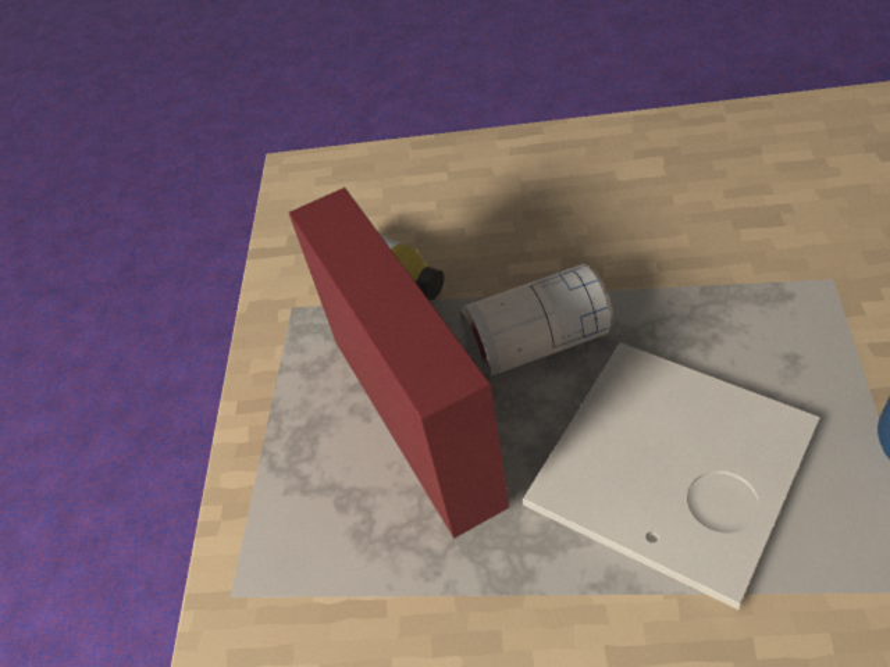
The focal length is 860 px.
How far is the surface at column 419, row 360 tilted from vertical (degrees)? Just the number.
90
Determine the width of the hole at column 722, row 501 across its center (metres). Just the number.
0.05
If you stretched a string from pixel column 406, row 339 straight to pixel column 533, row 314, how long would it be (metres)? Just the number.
0.17
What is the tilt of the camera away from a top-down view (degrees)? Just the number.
40
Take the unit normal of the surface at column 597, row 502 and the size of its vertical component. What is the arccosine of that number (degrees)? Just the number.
0
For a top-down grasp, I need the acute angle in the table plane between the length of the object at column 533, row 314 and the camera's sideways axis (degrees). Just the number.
19
